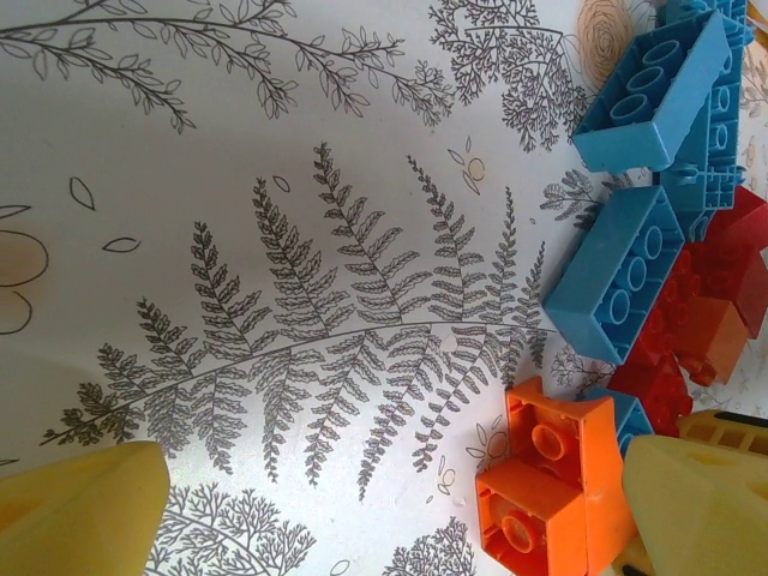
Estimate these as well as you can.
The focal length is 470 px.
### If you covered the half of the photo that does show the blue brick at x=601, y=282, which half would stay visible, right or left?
left

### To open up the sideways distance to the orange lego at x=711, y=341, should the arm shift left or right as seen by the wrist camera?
left

